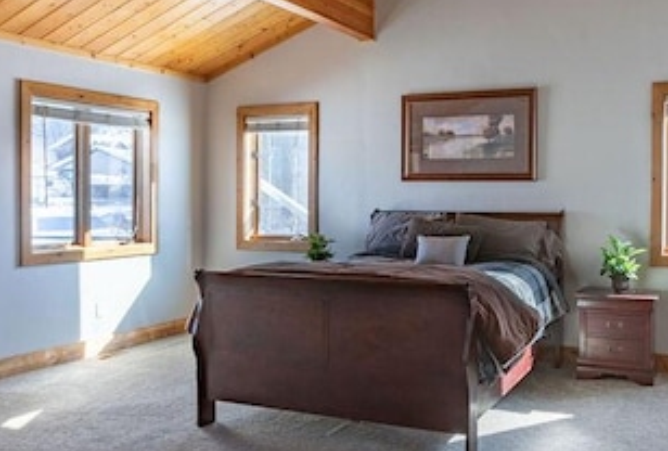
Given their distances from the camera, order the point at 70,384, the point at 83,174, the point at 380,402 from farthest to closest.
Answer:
1. the point at 83,174
2. the point at 70,384
3. the point at 380,402

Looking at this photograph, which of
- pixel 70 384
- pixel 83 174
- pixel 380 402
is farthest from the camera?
pixel 83 174

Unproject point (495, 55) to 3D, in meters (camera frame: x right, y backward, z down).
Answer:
(1.26, -5.78, -1.32)

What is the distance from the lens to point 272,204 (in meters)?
6.97

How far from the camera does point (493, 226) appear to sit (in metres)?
5.52

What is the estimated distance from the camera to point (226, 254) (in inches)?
281

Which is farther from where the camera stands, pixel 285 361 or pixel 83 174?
pixel 83 174

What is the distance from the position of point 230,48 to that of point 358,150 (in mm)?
1429

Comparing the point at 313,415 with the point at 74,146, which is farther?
the point at 74,146

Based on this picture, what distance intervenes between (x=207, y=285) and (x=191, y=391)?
106 centimetres

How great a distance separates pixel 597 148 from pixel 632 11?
1.01m

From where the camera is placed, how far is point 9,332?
5.40 metres

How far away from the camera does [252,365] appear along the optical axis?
403 centimetres

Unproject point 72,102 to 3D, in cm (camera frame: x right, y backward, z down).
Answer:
(-195, -579, -93)

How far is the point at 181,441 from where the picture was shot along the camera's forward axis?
393 centimetres

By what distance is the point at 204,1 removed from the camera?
5.51 meters

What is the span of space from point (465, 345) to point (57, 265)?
348 cm

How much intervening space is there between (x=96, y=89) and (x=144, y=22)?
726mm

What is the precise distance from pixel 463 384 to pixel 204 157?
171 inches

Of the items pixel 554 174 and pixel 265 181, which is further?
pixel 265 181

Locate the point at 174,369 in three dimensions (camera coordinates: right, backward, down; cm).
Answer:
(-111, -550, 101)

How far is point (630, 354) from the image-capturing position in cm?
493

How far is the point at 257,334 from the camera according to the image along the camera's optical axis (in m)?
4.01
